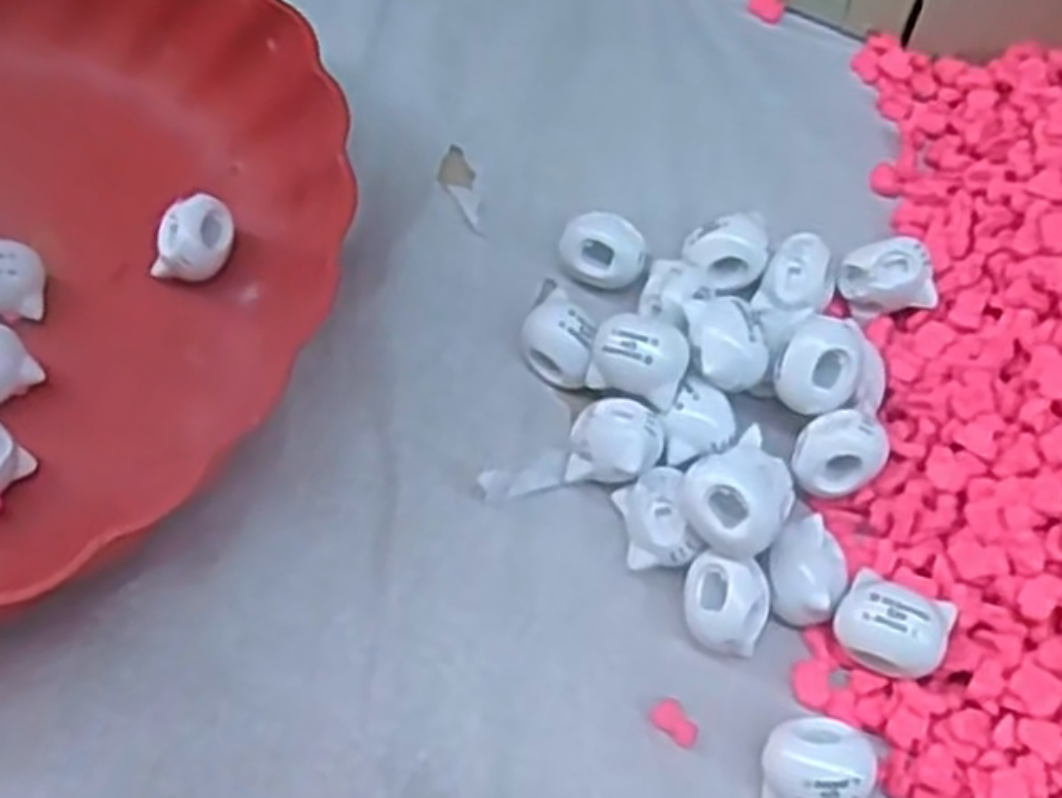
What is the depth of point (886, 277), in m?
0.333
